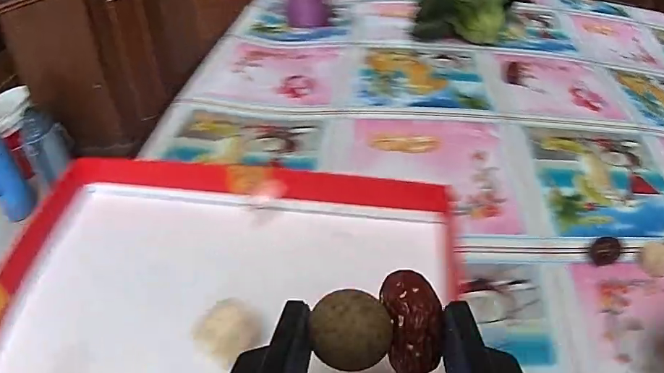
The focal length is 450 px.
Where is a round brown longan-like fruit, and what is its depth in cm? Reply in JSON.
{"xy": [348, 329], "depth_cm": 11.0}
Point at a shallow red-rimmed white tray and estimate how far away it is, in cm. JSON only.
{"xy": [264, 185], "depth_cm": 26.1}
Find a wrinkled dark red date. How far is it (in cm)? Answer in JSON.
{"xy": [411, 332], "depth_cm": 11.7}
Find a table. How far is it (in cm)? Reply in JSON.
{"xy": [610, 94], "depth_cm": 42.1}
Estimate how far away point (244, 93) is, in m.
0.399
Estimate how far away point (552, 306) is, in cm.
23.7
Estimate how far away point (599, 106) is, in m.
0.401
